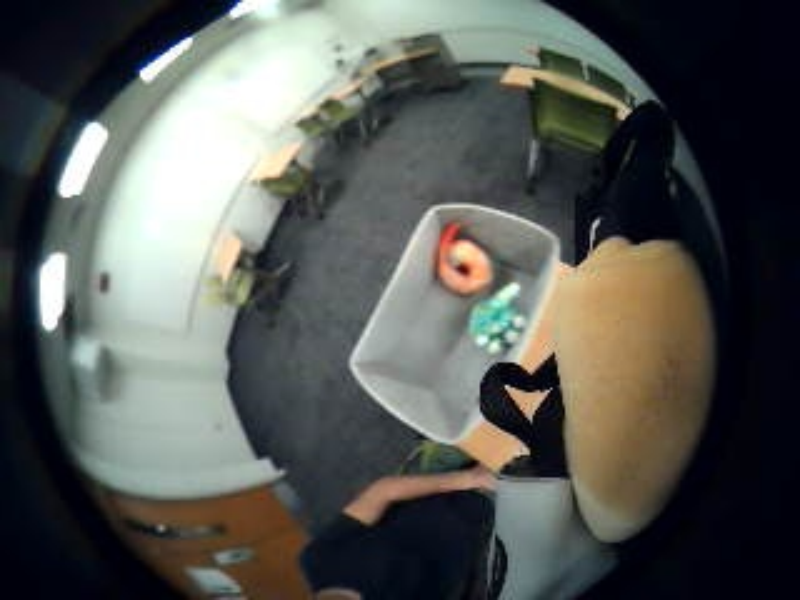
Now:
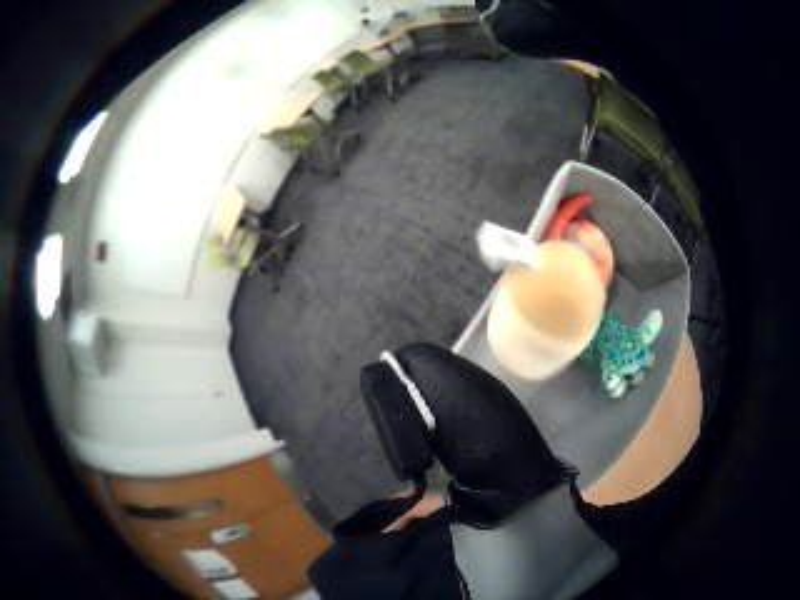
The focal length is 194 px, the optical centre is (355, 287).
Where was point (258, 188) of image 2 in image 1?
[252, 231]
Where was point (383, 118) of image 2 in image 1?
[360, 162]
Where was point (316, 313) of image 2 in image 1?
[309, 345]
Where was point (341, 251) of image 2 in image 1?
[329, 285]
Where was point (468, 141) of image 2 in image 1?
[434, 176]
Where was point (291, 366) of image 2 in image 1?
[287, 399]
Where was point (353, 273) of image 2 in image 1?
[342, 304]
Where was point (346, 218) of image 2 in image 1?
[332, 255]
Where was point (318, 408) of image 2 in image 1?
[318, 438]
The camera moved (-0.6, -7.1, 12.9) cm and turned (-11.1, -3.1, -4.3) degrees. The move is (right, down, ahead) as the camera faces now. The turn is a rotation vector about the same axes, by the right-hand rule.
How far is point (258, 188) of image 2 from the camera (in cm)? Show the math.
Same point in image 1: (252, 231)
Lens distortion: too large to triangulate
Depth ≈ 214.3 cm
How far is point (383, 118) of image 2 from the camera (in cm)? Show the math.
Same point in image 1: (360, 162)
Lens distortion: too large to triangulate
Depth ≈ 159.8 cm
